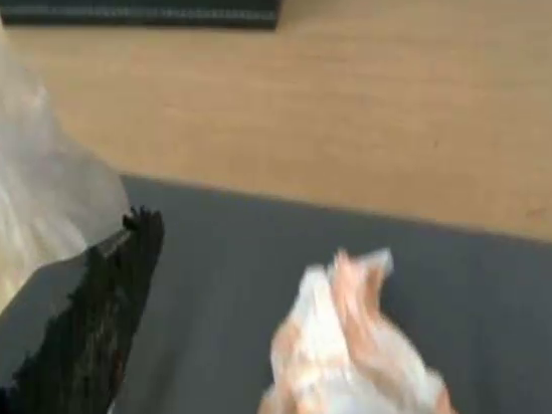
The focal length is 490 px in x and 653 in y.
> Work out how far the spot at pixel 106,343 is from the camera's viewpoint. [millimetres]
100 mm
> Check whether the spot at pixel 224,126 lies at a greater depth than the spot at pixel 191,303.
yes
> depth from camera for the spot at pixel 173,160
[millimetres]
254 mm
> Tell me how far into the scene the spot at pixel 384,408 sits, measured from the camera. [millimetres]
130 mm
> How much larger is the depth of the spot at pixel 544,144 than that of the spot at pixel 369,266 (millimetres)?
89 mm
